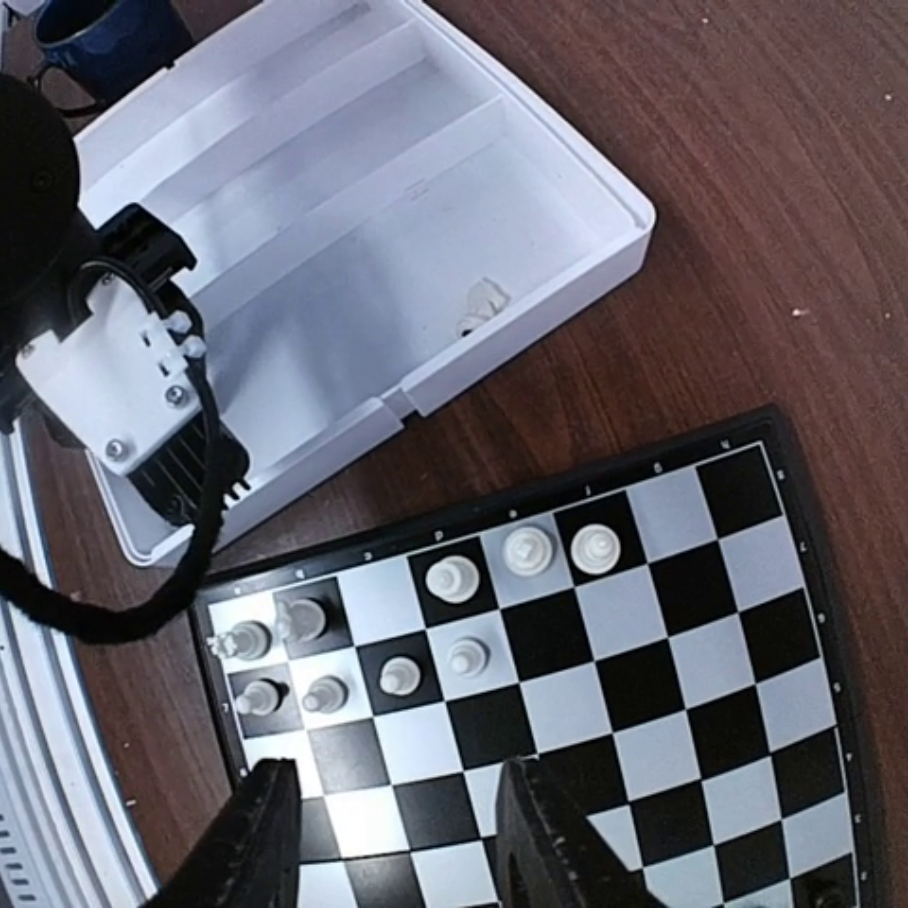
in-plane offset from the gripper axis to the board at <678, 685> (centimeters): right 11.4; down 9.2
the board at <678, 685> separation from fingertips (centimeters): 18.3
